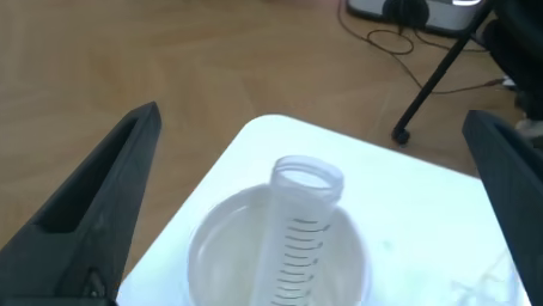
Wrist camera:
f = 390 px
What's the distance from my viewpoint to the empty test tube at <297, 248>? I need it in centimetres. 16.6 cm
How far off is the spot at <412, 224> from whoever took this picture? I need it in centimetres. 26.9 cm
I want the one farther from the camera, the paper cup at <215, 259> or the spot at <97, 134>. The spot at <97, 134>
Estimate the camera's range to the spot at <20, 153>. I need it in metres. 1.298 m
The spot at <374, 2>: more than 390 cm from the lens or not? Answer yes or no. No
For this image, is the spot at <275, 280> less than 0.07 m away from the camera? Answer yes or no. No
